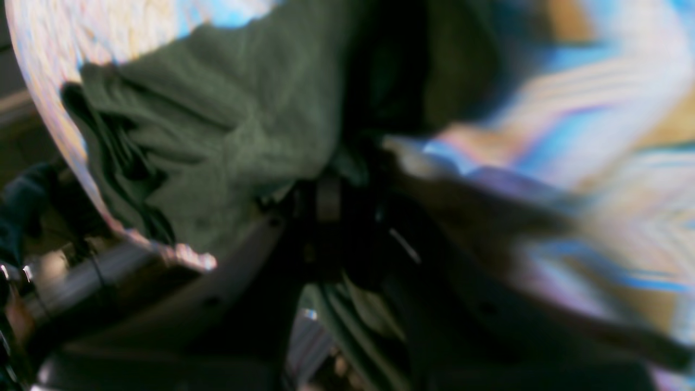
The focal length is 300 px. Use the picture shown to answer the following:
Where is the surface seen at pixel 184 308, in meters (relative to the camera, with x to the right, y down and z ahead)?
(-0.031, 0.021, 0.056)

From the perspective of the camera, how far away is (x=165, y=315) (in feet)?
0.177

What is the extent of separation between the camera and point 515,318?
0.055m

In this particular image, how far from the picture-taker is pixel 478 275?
0.217ft

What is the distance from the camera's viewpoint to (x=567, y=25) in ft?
0.207

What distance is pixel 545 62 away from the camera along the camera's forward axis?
0.223 ft

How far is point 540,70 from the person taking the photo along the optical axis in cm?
6.9

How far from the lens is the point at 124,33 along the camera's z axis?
0.194 meters

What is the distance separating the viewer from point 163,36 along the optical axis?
165 mm

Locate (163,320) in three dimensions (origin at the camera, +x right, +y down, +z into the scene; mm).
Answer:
(-33, 22, 53)

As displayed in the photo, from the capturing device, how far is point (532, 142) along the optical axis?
0.076 m

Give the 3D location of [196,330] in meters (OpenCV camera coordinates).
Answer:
(-0.026, 0.023, 0.050)
